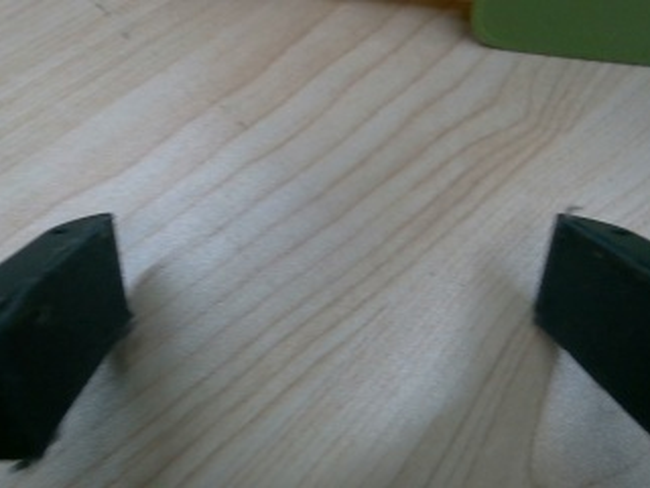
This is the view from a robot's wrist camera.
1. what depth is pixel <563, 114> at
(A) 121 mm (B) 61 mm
(A) 121 mm
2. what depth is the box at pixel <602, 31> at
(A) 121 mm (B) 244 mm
(A) 121 mm
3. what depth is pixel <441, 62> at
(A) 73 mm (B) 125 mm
(B) 125 mm
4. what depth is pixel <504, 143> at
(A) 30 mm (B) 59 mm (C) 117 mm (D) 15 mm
(C) 117 mm
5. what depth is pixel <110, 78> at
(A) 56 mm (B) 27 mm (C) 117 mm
(C) 117 mm
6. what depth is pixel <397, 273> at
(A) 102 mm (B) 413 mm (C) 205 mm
(A) 102 mm
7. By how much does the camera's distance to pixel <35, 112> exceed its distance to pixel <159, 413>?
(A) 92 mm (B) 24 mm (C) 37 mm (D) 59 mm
(B) 24 mm
